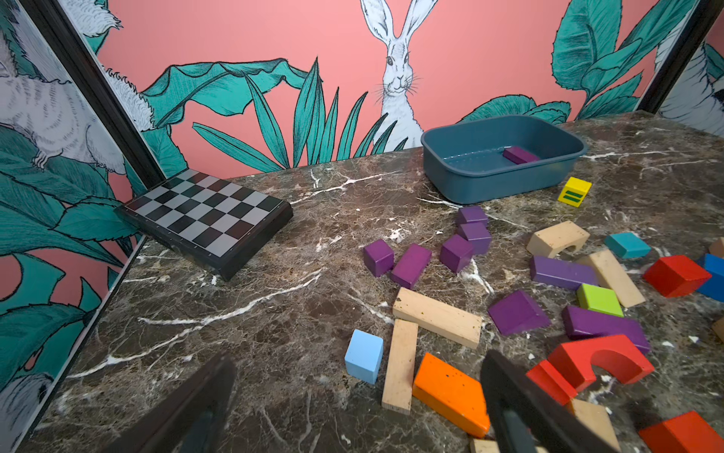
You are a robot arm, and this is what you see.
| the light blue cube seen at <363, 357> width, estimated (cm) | 3.2 |
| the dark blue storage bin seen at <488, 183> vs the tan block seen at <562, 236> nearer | tan block |
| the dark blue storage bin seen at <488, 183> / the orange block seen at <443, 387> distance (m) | 0.287 |
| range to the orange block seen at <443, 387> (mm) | 208 |
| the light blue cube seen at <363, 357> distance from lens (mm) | 229 |
